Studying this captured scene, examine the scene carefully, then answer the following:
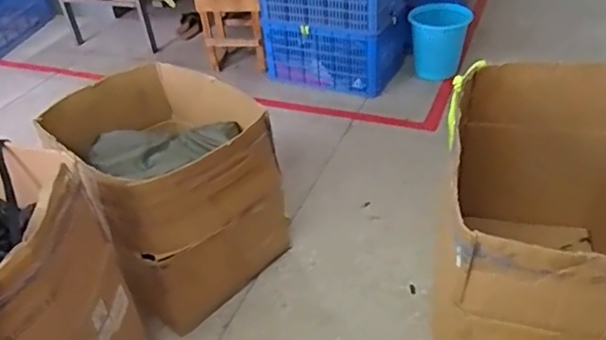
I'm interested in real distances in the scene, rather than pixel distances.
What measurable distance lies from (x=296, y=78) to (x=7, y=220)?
5.256ft

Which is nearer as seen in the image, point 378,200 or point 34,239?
point 34,239

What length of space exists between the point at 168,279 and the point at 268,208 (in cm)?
33.3

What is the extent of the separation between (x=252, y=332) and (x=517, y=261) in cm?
81.9

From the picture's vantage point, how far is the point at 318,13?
7.373ft

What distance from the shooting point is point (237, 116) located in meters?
1.626

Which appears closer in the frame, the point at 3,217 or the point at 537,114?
the point at 3,217

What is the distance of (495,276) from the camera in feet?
3.150

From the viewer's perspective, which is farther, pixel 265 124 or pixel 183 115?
pixel 183 115

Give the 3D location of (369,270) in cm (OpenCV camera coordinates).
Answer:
(19.8, 30.2, 163.0)

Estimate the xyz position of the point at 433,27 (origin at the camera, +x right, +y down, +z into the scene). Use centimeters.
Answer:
(55.2, -60.8, 230.7)

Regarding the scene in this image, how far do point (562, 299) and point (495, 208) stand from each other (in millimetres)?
796

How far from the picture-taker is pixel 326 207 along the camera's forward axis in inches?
73.13

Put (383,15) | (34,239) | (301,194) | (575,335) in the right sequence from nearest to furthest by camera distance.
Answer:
(34,239) → (575,335) → (301,194) → (383,15)

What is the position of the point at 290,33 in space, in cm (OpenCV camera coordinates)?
(-5.6, -60.4, 238.7)

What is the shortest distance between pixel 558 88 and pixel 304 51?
49.66 inches

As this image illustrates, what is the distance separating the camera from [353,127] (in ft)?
6.996

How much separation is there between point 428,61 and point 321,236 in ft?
3.517

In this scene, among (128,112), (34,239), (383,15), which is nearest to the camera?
(34,239)

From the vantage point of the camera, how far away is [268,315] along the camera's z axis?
5.045 ft

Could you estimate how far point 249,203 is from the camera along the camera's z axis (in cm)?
145.6

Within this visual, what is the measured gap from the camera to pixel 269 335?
1488 millimetres

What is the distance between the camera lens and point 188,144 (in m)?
1.576
